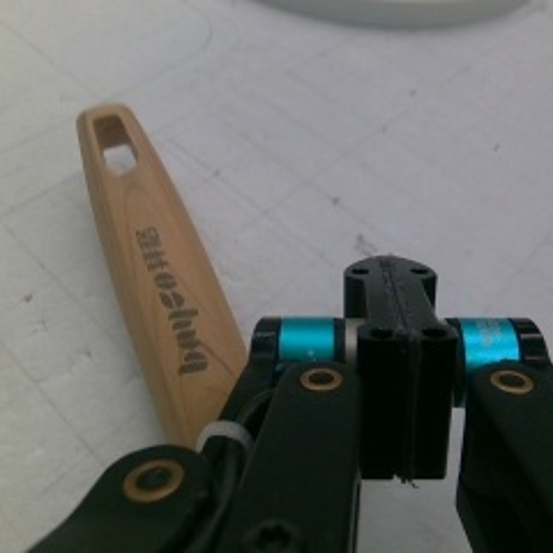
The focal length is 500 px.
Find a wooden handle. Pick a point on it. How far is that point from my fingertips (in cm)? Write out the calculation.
Where the fingertips would meet: pixel (379, 309), depth ≈ 11.4 cm
Wooden handle: pixel (183, 328), depth ≈ 11.2 cm
Forward = object depth - fingertip depth = 11.2 - 11.4 = -0.2 cm
Right of the fingertips ≈ -4.4 cm
Down from the fingertips ≈ 0.4 cm
Straight-line distance = √(forward² + right² + down²) = √((-0.2)² + (-4.4)² + 0.4²) = 4.4 cm
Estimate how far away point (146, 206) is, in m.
0.127
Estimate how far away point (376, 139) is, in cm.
18.5
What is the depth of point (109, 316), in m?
0.135
